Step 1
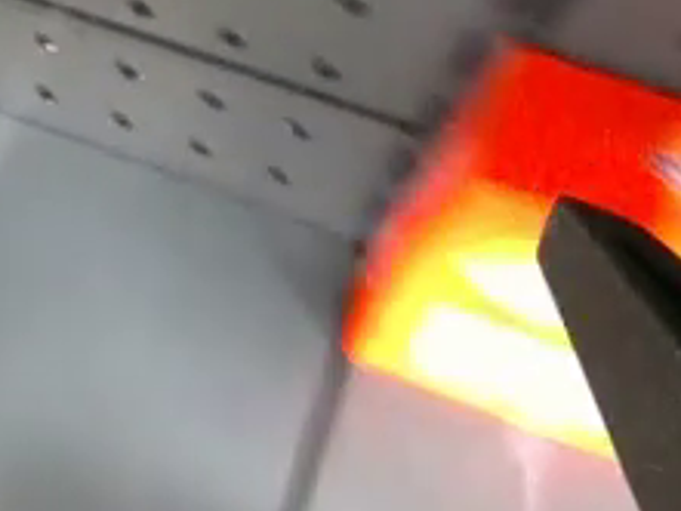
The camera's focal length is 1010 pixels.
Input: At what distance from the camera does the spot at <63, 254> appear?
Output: Looking through the camera, the spot at <63, 254> is about 297 millimetres away.
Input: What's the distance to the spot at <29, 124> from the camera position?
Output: From the viewpoint of this photo, the spot at <29, 124> is 307 millimetres away.
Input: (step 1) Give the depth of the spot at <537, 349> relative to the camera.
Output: The camera's distance to the spot at <537, 349> comes out to 264 millimetres.
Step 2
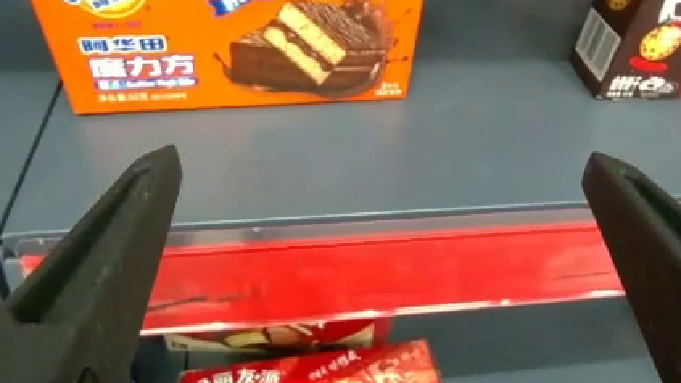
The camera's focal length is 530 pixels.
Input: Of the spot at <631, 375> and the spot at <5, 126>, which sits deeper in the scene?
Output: Between the spot at <631, 375> and the spot at <5, 126>, the more distant from the lens is the spot at <631, 375>.
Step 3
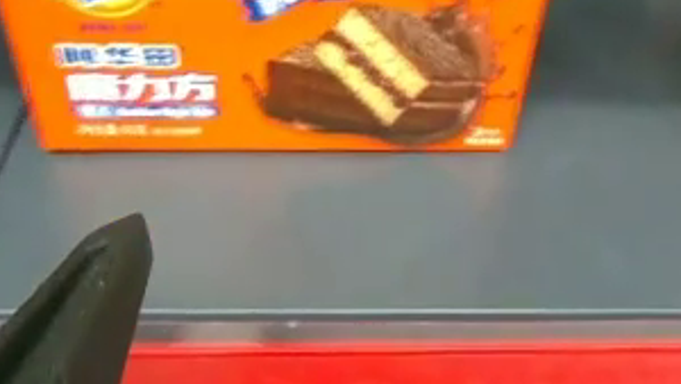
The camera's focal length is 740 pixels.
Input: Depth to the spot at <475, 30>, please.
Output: The camera depth at the spot at <475, 30> is 257 millimetres.
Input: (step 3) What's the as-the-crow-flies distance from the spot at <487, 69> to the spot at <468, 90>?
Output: The distance from the spot at <487, 69> to the spot at <468, 90> is 10 millimetres.
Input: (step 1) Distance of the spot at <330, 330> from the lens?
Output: The camera depth at the spot at <330, 330> is 302 millimetres.
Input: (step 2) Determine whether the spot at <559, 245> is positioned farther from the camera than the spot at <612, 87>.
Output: no
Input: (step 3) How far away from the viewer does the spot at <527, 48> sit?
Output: By my estimate, the spot at <527, 48> is 262 millimetres from the camera.
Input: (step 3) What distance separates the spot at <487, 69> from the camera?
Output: The spot at <487, 69> has a depth from the camera of 267 millimetres.
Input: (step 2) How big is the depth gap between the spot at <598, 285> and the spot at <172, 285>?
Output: The spot at <598, 285> sits deeper in the scene than the spot at <172, 285>, by 37 millimetres.
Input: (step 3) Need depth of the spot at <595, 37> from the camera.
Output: By my estimate, the spot at <595, 37> is 362 millimetres from the camera.
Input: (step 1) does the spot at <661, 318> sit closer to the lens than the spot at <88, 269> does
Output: yes
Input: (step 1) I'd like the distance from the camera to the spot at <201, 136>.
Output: The camera sees the spot at <201, 136> at a depth of 288 millimetres.
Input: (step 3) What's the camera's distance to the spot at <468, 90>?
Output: The spot at <468, 90> lies at roughly 273 millimetres from the camera.
